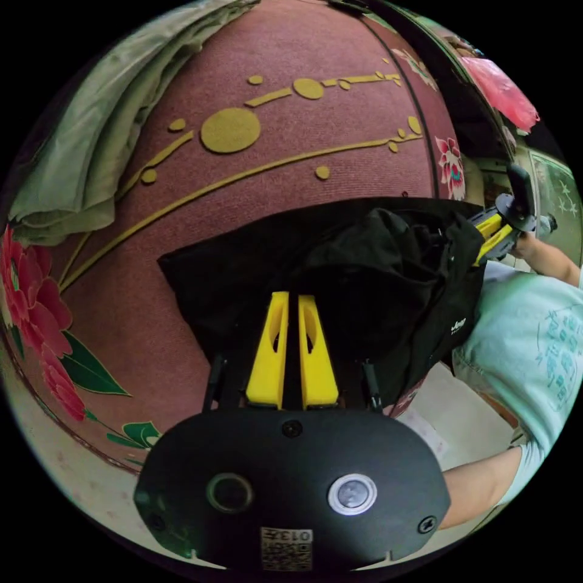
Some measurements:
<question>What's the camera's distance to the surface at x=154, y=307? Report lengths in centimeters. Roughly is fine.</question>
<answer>16 centimeters</answer>
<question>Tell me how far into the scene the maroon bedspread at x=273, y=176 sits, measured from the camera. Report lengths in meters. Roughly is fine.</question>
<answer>0.15 meters</answer>
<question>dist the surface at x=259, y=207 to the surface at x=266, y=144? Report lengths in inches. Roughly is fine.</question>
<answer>3 inches</answer>
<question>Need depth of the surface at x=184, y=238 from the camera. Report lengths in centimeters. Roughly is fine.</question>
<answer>14 centimeters</answer>
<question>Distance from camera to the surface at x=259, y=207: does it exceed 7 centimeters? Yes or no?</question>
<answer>yes</answer>
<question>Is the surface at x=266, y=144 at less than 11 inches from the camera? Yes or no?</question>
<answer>yes</answer>
